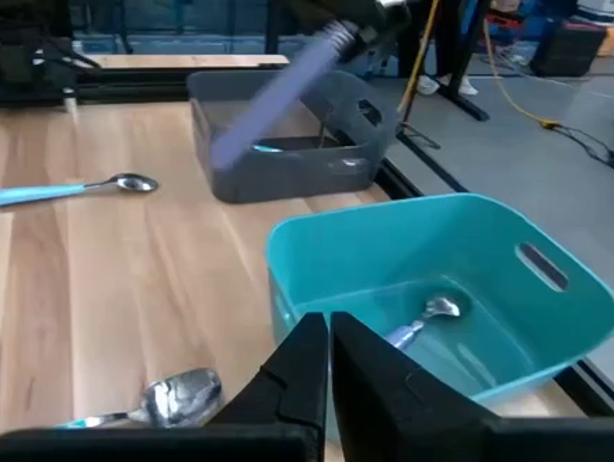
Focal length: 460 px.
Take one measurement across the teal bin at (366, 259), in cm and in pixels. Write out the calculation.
Physical size ≈ 21.9 cm
Edge pixels: (269, 236), (608, 336)
Size in pixels = √((608 − 269)² + (336 − 236)²) = 353 px
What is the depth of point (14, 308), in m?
0.32
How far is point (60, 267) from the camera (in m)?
0.35
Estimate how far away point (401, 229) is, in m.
0.35
